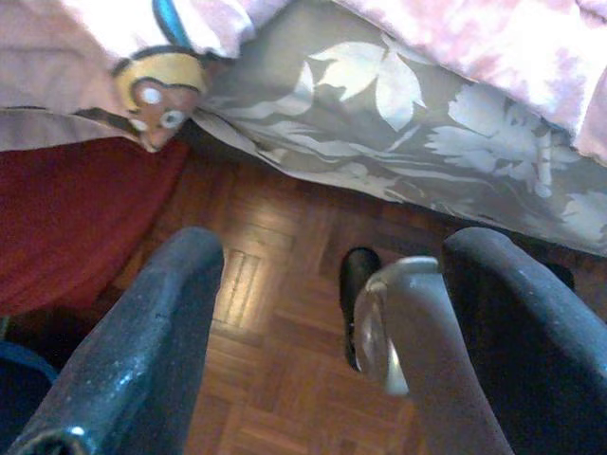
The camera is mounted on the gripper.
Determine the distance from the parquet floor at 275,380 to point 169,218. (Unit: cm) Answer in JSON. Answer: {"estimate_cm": 33.5}
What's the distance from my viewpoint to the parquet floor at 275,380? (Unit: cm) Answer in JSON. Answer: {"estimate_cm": 65.6}
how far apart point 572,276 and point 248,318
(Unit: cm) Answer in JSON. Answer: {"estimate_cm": 53.1}
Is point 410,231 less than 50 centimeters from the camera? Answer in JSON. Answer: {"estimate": false}
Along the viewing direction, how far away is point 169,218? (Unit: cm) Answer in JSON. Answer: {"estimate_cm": 67.7}
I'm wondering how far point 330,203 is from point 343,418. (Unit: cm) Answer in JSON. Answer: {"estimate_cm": 36.0}
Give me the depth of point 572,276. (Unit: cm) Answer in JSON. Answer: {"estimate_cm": 61.0}
